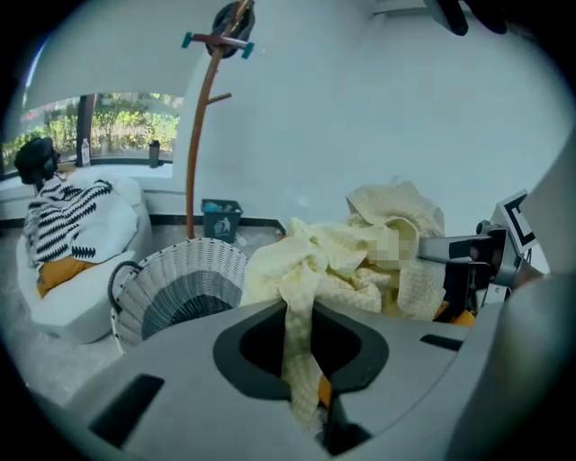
[request] Between the garment at (301,307) and the basket at (180,284), which is nearer the lens? Reply in plain English.
[reply] Closer: the garment
[request] Please report the distance between the lens and the spot at pixel (391,156). Reply in plain English.
[reply] The camera is 662 mm from the spot at pixel (391,156).
[request] What's the z-distance of the spot at pixel (297,326) from the camera? Reply in plain English.
[reply] It's roughly 87 mm from the lens.
